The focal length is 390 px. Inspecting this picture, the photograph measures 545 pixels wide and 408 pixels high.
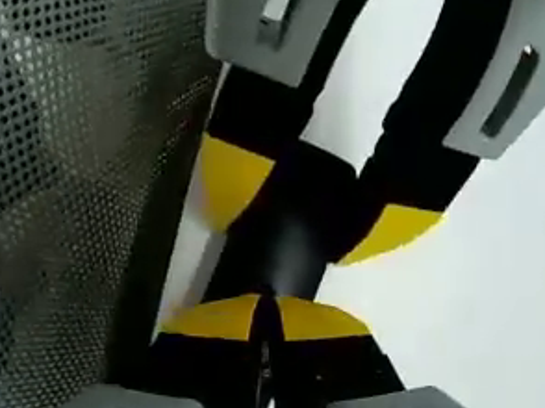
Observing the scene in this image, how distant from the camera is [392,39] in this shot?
18.7cm

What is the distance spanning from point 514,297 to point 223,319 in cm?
16.4

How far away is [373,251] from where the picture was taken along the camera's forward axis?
12.8 cm

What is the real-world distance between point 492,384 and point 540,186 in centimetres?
11.7

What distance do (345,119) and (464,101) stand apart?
9.2 centimetres

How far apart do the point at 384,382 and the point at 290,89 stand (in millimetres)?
71

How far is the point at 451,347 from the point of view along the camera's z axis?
0.558ft

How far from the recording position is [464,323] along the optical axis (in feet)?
0.568

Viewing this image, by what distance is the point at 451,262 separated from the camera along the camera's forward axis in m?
0.176

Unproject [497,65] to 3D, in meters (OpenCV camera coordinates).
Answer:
(0.053, -0.029, 0.075)

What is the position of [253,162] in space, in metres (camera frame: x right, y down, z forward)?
(-0.005, -0.012, 0.108)

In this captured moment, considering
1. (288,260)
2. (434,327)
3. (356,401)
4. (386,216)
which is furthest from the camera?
(434,327)

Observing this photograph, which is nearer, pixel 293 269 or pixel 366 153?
pixel 293 269

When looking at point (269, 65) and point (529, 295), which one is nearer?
point (269, 65)

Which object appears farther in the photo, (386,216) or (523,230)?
(523,230)

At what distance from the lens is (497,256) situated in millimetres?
182

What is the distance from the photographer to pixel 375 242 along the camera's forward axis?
4.86 inches

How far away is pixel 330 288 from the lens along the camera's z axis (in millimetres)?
164

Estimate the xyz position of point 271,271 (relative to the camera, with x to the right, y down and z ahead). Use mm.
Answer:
(0, 24, 139)

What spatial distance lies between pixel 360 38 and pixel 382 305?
0.131 metres

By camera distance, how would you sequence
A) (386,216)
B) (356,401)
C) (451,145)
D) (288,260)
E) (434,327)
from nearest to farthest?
(356,401) < (451,145) < (386,216) < (288,260) < (434,327)

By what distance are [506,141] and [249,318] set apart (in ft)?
0.279

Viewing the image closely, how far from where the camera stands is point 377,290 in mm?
168
